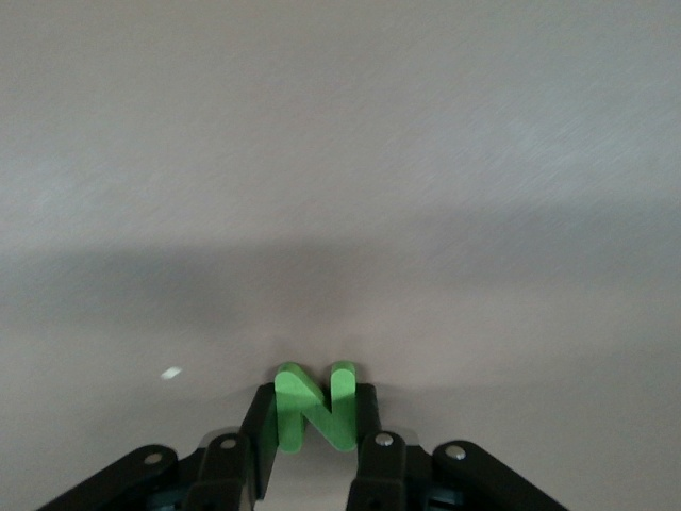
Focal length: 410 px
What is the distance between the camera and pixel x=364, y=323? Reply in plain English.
Its depth is about 15.6 cm.
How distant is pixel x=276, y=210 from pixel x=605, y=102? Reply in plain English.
Around 12.6 cm.
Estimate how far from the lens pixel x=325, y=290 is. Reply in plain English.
Pixel x=325, y=290 sits about 15.5 cm away.
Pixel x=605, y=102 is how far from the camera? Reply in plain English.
14.7 cm from the camera.
